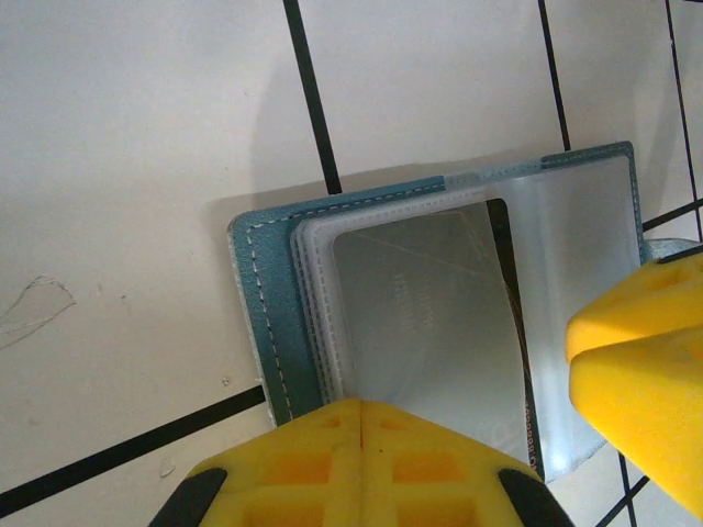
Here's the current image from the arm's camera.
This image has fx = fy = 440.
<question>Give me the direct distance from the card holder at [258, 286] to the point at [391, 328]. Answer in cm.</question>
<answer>3.2 cm</answer>
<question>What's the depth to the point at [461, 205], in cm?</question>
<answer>11.1 cm</answer>
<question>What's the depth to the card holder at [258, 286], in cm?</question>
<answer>9.0 cm</answer>
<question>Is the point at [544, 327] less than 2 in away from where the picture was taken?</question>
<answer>no</answer>
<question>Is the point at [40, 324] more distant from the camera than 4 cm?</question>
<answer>yes</answer>
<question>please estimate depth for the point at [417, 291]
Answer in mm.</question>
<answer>105 mm</answer>
